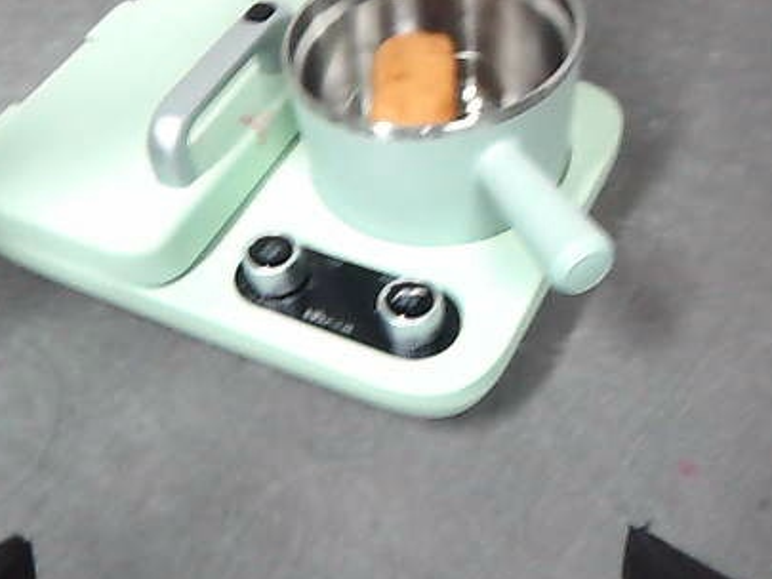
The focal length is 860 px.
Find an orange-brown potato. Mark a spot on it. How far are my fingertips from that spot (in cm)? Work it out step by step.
Where the fingertips would meet: at (334, 562), depth ≈ 12.3 cm
Orange-brown potato: at (412, 77), depth ≈ 43.9 cm
Ahead = object depth − fingertip depth = 43.9 − 12.3 = 31.6 cm
Right of the fingertips ≈ 4.2 cm
Down from the fingertips ≈ -17.2 cm
Distance = √(ahead² + right² + down²) = √(31.6² + 4.2² + (-17.2)²) = 36.2 cm
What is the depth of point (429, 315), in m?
0.431
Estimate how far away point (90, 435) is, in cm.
50.6
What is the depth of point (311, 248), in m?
0.491
